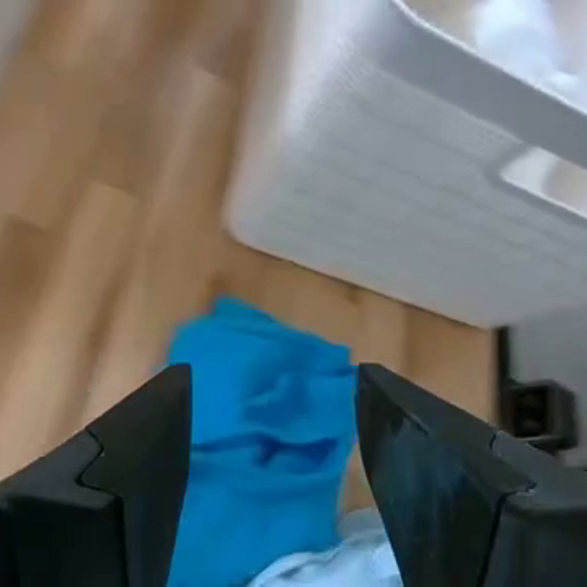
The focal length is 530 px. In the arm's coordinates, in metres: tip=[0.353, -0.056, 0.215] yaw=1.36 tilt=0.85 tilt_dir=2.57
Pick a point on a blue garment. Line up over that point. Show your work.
Blue garment: at (273, 377)
Where the gripper would land: (105, 485)
Gap right in the picture ~ 0.099 m
Gap up in the picture ~ 0.068 m
Picture right, in the arm's axes = (cos(yaw), sin(yaw)) = (cos(1.36), sin(1.36)) = (0.209, 0.978)
Picture up, in the arm's axes = (-sin(yaw), cos(yaw)) = (-0.978, 0.209)
Move = gap right * picture right + gap up * picture up = 0.099 * (0.209, 0.978) + 0.068 * (-0.978, 0.209) = (-0.046, 0.111) m
Target = tip + move = (0.353, -0.056) + (-0.046, 0.111) = (0.307, 0.055) m
Length of the move = sqrt((-0.046)**2 + 0.111**2) = 0.120 m
Lined up before the move (within 0.02 m)? 0.120 >= 0.02, so no
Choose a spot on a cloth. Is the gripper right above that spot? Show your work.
Cloth: at (356, 560)
Where the gripper would land: (105, 485)
Gap right in the picture ~ 0.141 m
Gap up in the picture ~ -0.040 m
Picture right, in the arm's axes = (cos(yaw), sin(yaw)) = (cos(1.36), sin(1.36)) = (0.209, 0.978)
Picture up, in the arm's axes = (-sin(yaw), cos(yaw)) = (-0.978, 0.209)
Move = gap right * picture right + gap up * picture up = 0.141 * (0.209, 0.978) + (-0.040) * (-0.978, 0.209) = (0.069, 0.130) m
Target = tip + move = (0.353, -0.056) + (0.069, 0.130) = (0.422, 0.074) m
Length of the move = sqrt(0.069**2 + 0.130**2) = 0.147 m
Lined up (within 0.02 m)? 0.147 >= 0.02, so no
